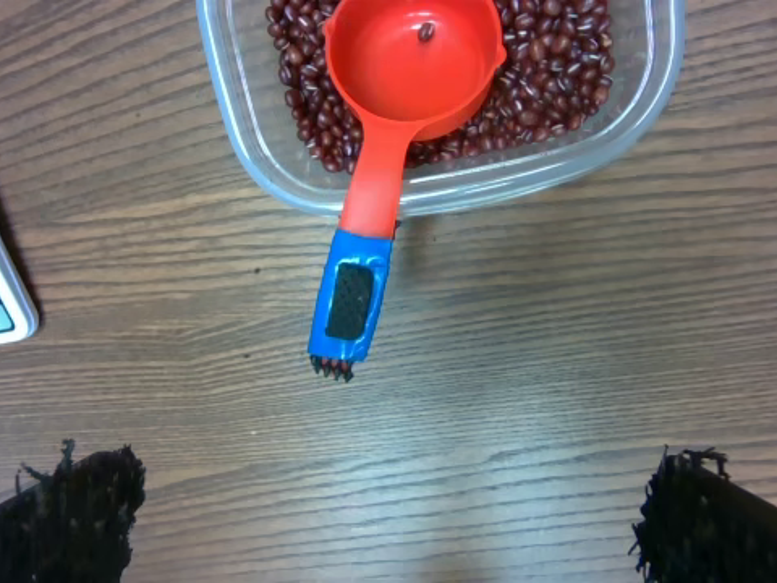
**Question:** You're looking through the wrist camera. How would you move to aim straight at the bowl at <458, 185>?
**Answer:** 2.1 centimetres to the right and 2.6 centimetres up

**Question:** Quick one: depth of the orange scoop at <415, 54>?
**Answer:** approximately 20.2 centimetres

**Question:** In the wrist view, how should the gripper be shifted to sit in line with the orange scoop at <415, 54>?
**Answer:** 0.5 centimetres to the right and 7.0 centimetres up

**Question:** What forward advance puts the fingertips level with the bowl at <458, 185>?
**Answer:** approximately 11.8 centimetres

